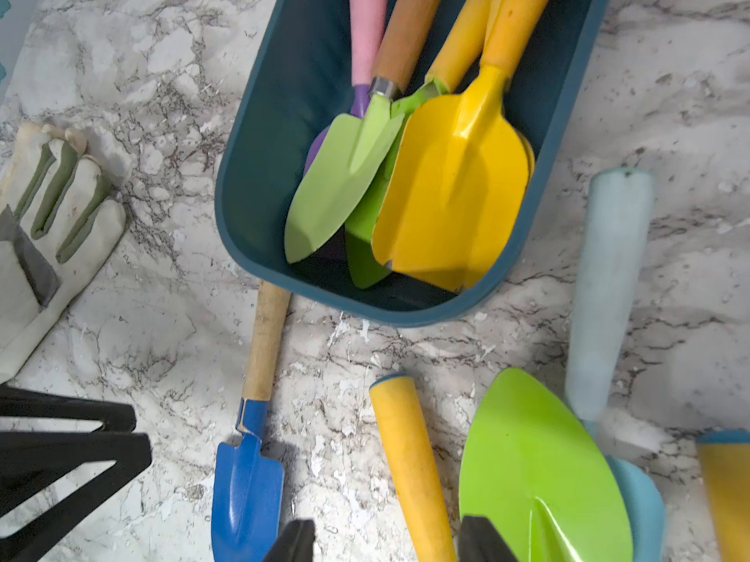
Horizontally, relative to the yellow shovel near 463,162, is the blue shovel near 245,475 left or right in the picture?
left
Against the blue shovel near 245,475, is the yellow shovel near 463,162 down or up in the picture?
up
